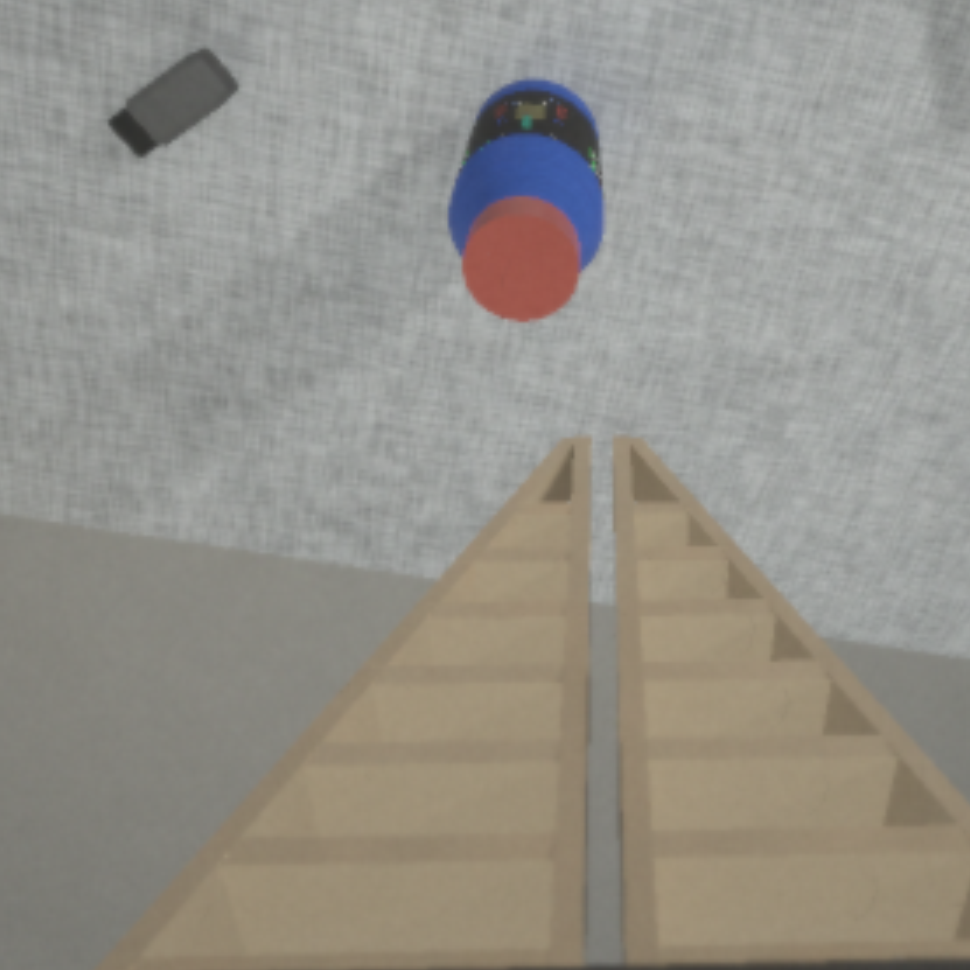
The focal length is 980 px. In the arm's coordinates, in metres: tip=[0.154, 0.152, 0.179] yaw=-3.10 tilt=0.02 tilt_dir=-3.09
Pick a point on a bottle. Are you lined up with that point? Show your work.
Bottle: pixel (527, 201)
Going straight down, the gripper lands at: (586, 73)
Gap right in the image ≈ -0.016 m
Gap up in the image ≈ -0.009 m
Image right, in the arm's axes = (cos(yaw), sin(yaw)) = (cos(-3.10), sin(-3.10)) = (-0.999, -0.042)
Image up, in the arm's axes = (-sin(yaw), cos(yaw)) = (0.042, -0.999)
Move = gap right · image right + gap up · image up = -0.016 · (-0.999, -0.042) + (-0.009) · (0.042, -0.999) = (0.016, 0.010) m
New position = tip + move = (0.154, 0.152) + (0.016, 0.010) = (0.170, 0.162) m
Distance to move = √(0.016² + 0.010²) = 0.019 m
Lined up (within 0.02 m)? 0.019 < 0.02, so yes
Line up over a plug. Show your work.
Plug: pixel (173, 103)
Going straight down, the gripper lands at: (586, 73)
Gap right in the image ≈ -0.134 m
Gap up in the image ≈ -0.006 m
Image right, in the arm's axes = (cos(yaw), sin(yaw)) = (cos(-3.10), sin(-3.10)) = (-0.999, -0.042)
Image up, in the arm's axes = (-sin(yaw), cos(yaw)) = (0.042, -0.999)
Move = gap right · image right + gap up · image up = -0.134 · (-0.999, -0.042) + (-0.006) · (0.042, -0.999) = (0.134, 0.012) m
New position = tip + move = (0.154, 0.152) + (0.134, 0.012) = (0.288, 0.164) m
Distance to move = √(0.134² + 0.012²) = 0.135 m
Lined up to begin with (within 0.02 m)? 0.135 ≥ 0.02, so no
